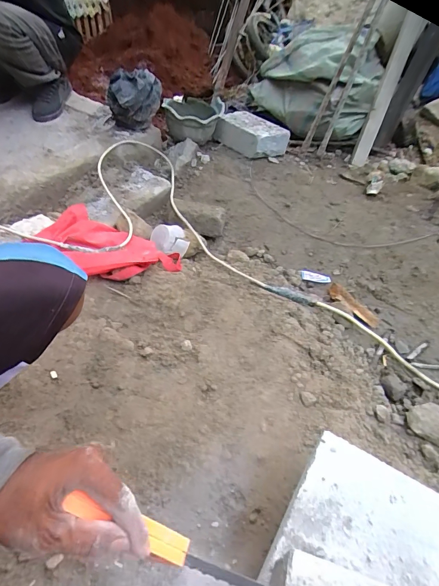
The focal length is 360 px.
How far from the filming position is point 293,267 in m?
1.12

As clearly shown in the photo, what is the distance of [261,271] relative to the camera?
109.4cm

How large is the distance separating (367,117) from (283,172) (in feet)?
1.51

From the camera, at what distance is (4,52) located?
112.4 centimetres

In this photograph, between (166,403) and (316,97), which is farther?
(316,97)

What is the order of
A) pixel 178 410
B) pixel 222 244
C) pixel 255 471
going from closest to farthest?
pixel 255 471 → pixel 178 410 → pixel 222 244

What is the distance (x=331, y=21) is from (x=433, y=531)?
220.3 cm

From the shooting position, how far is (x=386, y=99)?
1484 millimetres

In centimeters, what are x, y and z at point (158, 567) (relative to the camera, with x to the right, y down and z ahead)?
(-9.3, 41.6, 54.1)

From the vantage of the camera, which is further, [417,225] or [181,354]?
[417,225]

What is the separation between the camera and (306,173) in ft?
4.74

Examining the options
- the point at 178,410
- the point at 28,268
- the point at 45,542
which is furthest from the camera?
the point at 178,410

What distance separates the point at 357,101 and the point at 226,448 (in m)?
1.41

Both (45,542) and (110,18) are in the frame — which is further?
(110,18)

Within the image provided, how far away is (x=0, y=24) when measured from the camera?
1.09m

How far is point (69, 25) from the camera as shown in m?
1.36

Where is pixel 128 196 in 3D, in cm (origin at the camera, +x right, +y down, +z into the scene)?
(-30.9, -32.8, 121.2)

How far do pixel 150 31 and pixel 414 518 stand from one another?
109.25 inches

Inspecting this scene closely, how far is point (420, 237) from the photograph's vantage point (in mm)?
1204

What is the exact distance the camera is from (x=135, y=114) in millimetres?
1285

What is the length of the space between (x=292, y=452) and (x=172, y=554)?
0.41 metres

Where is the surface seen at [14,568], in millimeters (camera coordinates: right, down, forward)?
(-299, 400, 518)

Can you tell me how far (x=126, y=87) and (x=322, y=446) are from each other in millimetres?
1250
